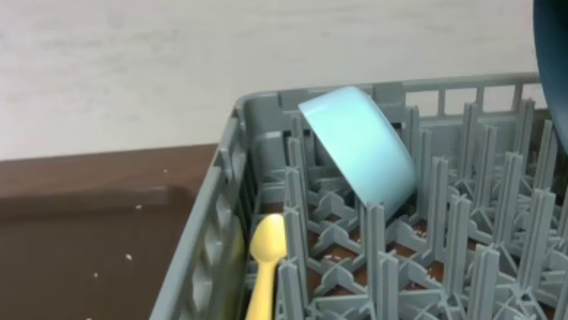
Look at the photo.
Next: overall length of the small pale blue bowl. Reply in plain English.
It measures roughly 4.1 inches.
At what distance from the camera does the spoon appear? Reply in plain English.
Close to 14.5 inches.
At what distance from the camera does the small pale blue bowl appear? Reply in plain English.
The small pale blue bowl sits about 13.7 inches away.
